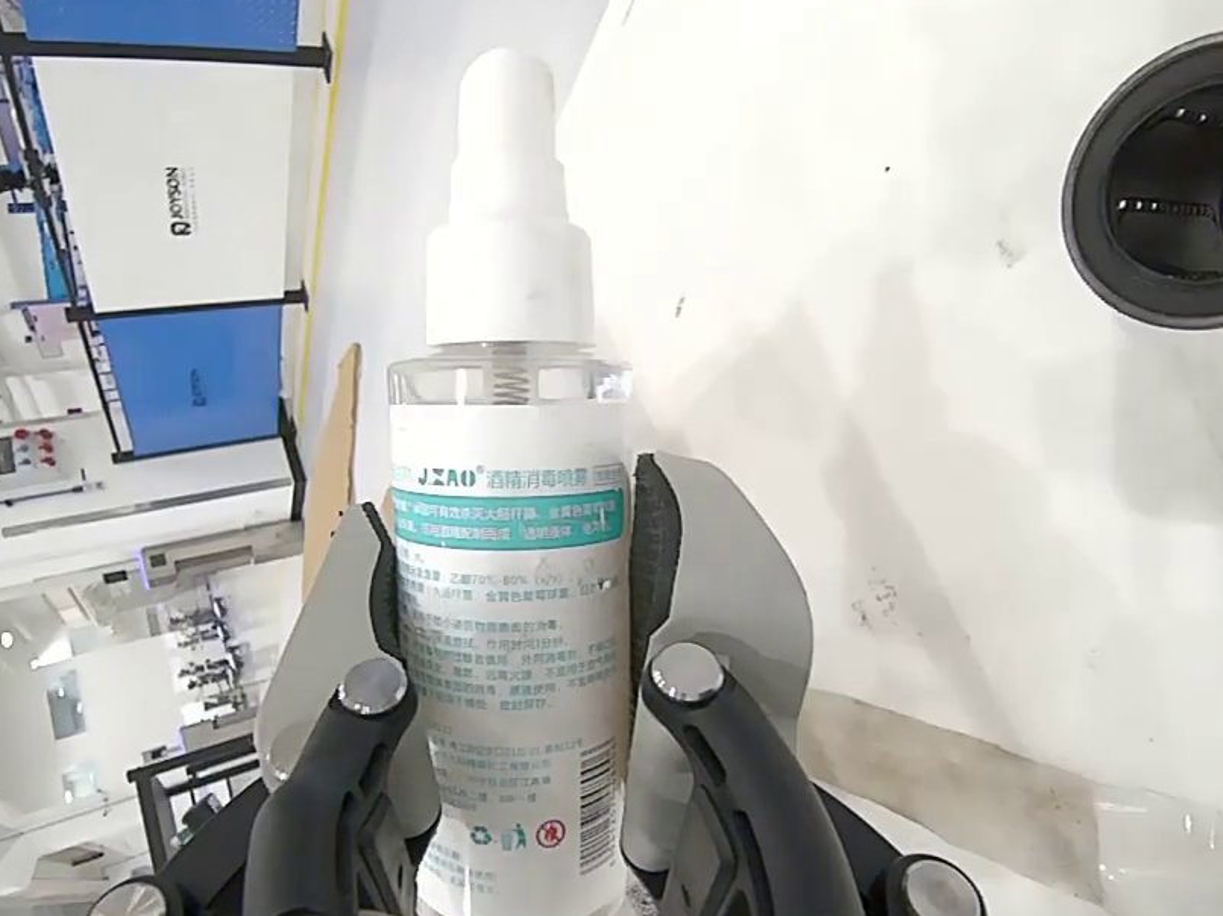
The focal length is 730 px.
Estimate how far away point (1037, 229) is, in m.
0.210
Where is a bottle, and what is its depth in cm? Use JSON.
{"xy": [507, 425], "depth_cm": 10.3}
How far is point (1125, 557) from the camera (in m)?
0.206
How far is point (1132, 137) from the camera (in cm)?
13.1
